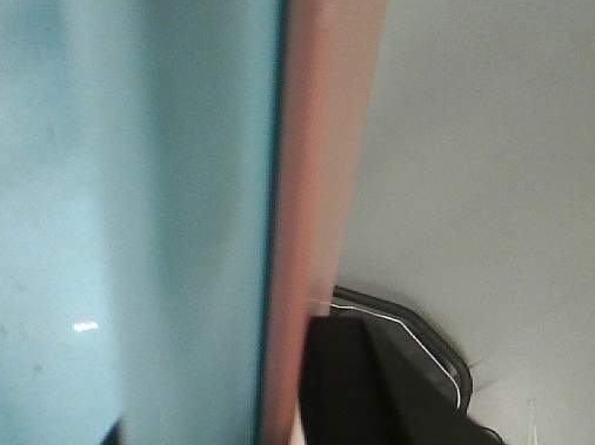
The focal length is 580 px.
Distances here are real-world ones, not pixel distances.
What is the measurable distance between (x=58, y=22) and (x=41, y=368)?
11.2 cm

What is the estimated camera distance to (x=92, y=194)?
166 millimetres

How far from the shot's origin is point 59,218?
16.7 cm

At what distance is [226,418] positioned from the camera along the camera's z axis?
8.8 centimetres

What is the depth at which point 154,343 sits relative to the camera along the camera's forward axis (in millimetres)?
120

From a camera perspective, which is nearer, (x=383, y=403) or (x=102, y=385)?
(x=383, y=403)

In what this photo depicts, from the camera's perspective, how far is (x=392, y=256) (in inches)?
38.18

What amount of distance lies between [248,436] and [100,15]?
0.111m

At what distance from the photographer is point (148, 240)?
0.126 metres

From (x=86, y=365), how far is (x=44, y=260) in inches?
1.59

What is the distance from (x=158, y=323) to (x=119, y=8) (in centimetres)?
6.3

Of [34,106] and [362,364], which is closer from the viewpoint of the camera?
[362,364]

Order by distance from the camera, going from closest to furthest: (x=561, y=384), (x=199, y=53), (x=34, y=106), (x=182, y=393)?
(x=199, y=53)
(x=182, y=393)
(x=34, y=106)
(x=561, y=384)

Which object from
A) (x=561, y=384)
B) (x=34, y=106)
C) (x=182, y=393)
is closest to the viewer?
(x=182, y=393)

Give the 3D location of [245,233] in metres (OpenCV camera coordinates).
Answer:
(-0.008, 0.002, 0.084)

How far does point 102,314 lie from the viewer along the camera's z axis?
181 millimetres

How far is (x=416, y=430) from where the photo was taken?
7.7 centimetres

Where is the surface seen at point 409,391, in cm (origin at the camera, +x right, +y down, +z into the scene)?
(1.6, 2.5, 8.8)

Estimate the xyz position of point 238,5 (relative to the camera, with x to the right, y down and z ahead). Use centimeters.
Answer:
(-0.8, -2.8, 7.3)

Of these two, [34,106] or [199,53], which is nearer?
[199,53]

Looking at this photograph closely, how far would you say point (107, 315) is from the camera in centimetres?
18.3
